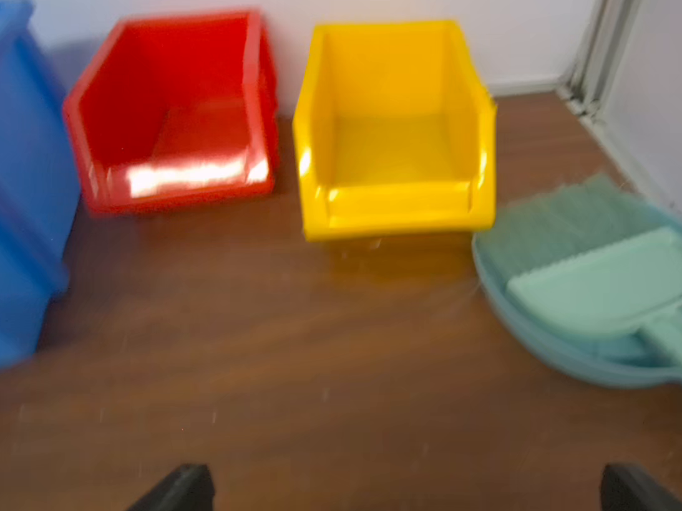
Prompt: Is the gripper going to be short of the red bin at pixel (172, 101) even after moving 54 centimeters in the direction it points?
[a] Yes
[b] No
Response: [b] No

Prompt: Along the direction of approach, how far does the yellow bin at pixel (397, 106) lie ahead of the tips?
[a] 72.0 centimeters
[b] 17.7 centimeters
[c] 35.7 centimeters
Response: [c] 35.7 centimeters

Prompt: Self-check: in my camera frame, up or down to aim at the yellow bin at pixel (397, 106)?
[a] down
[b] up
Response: [b] up

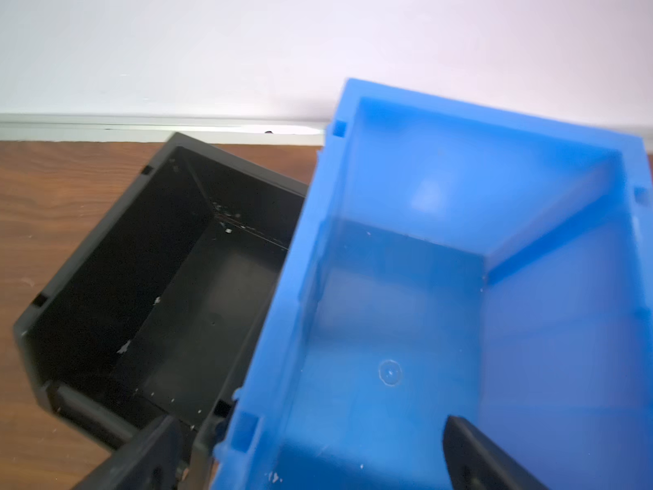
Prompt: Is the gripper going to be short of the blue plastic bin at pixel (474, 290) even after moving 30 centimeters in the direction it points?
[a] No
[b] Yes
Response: [a] No

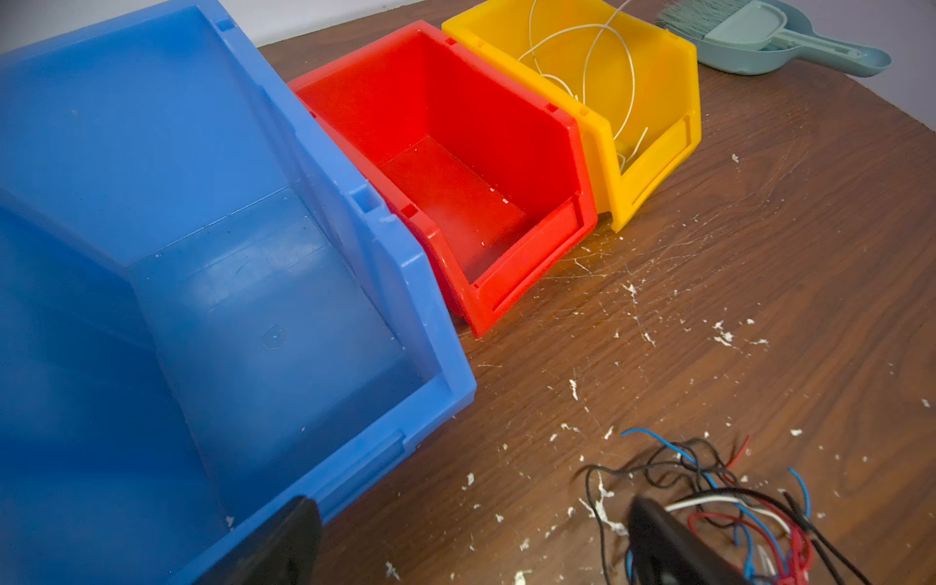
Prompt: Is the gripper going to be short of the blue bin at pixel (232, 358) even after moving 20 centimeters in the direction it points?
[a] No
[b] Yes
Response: [a] No

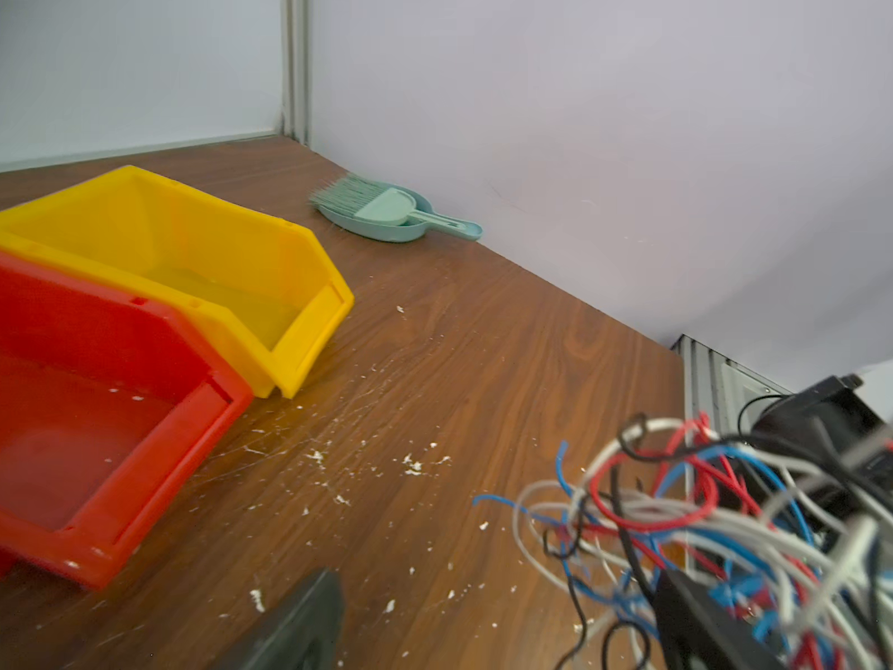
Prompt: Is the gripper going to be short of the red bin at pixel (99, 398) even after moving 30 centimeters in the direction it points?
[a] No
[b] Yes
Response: [a] No

